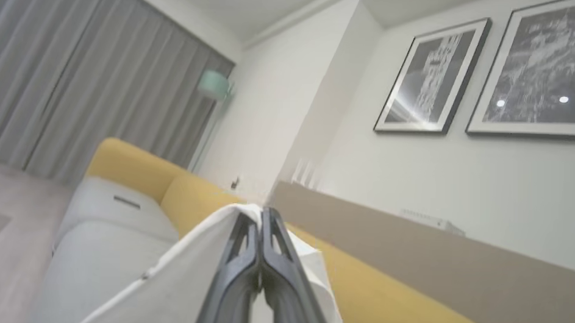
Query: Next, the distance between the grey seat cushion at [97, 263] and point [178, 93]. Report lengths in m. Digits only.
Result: 2.90
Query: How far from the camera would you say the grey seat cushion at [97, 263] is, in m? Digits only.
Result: 0.77
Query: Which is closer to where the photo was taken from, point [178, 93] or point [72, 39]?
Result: point [72, 39]
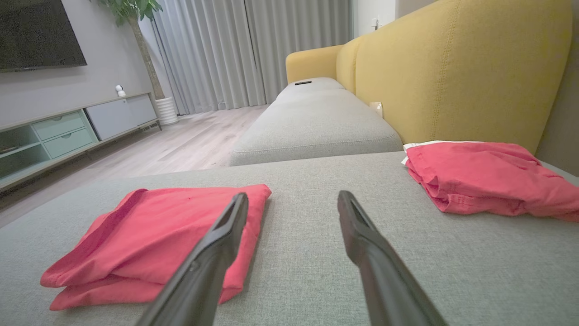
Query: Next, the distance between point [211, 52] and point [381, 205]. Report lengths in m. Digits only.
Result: 4.09
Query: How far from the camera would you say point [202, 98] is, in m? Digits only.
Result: 3.88
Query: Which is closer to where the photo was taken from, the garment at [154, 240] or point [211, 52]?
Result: garment at [154, 240]
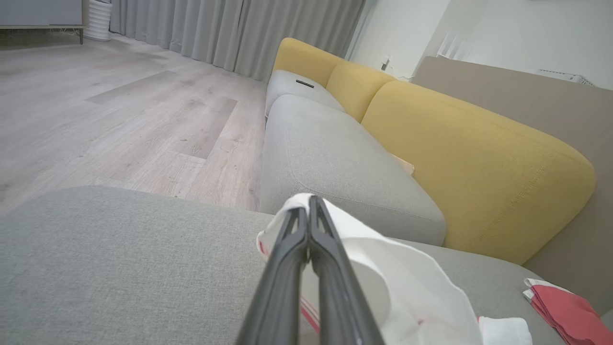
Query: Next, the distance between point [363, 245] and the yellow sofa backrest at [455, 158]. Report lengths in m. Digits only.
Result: 0.90
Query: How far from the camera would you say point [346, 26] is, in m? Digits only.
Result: 3.19
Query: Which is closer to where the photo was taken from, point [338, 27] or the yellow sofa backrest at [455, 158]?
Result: yellow sofa backrest at [455, 158]
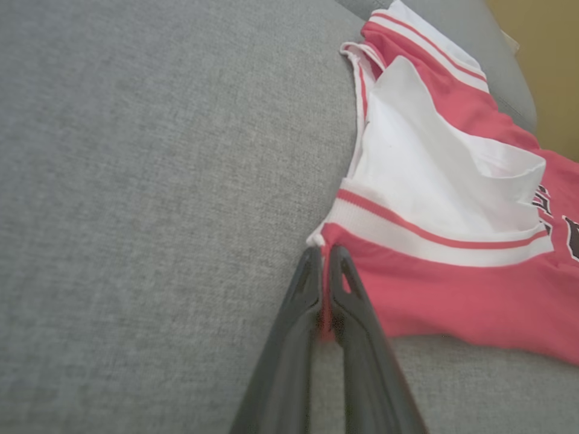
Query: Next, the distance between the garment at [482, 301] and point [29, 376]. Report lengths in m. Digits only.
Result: 0.16
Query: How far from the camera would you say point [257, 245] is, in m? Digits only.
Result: 0.10
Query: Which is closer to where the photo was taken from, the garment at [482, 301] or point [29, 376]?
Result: point [29, 376]
